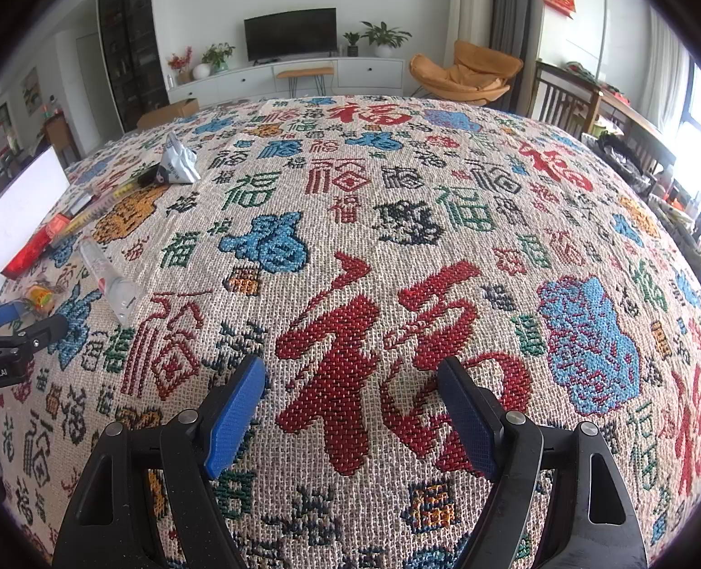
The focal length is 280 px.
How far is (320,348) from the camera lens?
12.5cm

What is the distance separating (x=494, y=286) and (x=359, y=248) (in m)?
0.08

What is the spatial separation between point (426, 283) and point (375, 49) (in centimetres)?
273.4

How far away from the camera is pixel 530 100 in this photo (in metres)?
1.46

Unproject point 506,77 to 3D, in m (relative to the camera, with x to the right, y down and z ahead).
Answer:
(1.148, -1.526, 1.391)

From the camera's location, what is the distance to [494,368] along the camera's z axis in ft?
0.38

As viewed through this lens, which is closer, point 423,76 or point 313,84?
point 423,76

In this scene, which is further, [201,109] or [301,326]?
[201,109]

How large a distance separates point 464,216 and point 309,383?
0.15 m

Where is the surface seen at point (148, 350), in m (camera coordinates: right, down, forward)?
(-0.109, 0.036, 0.120)

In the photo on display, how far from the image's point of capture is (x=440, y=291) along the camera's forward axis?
145 mm

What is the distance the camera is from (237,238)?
172 millimetres

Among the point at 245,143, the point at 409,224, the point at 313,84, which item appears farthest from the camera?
the point at 313,84

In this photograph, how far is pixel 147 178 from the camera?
0.23m

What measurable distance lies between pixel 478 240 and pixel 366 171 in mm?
112

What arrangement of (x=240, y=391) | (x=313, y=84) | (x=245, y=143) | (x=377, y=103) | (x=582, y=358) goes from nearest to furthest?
(x=240, y=391) < (x=582, y=358) < (x=245, y=143) < (x=377, y=103) < (x=313, y=84)

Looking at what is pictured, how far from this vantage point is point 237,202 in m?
0.20

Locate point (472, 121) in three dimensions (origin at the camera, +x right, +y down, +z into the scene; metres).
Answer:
(0.188, -0.252, 0.348)

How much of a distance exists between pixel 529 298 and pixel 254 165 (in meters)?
0.25

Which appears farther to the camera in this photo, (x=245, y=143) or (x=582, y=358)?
(x=245, y=143)

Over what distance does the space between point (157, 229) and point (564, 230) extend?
0.34 metres

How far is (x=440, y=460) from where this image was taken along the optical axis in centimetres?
9.2

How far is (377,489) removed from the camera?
86 millimetres
